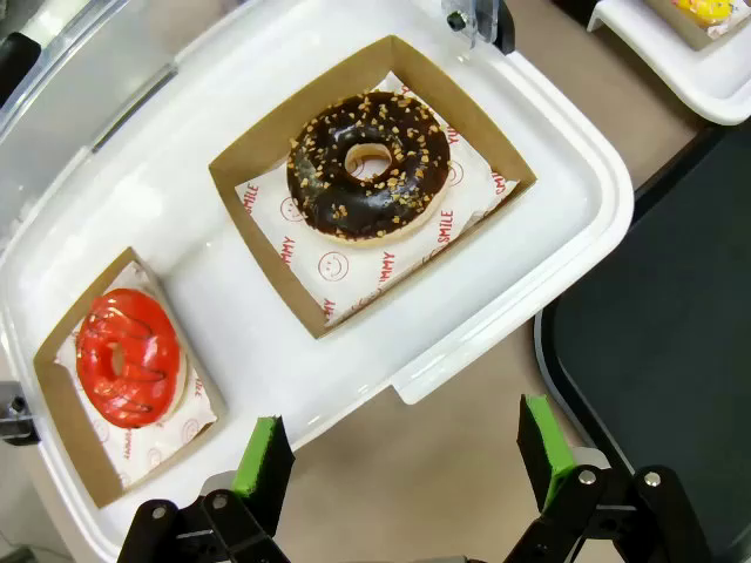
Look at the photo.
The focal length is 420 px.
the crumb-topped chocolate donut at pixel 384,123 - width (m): 0.09
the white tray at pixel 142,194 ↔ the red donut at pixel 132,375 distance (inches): 6
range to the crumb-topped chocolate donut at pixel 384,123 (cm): 22
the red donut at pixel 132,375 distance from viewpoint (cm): 23
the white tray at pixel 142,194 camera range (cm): 28
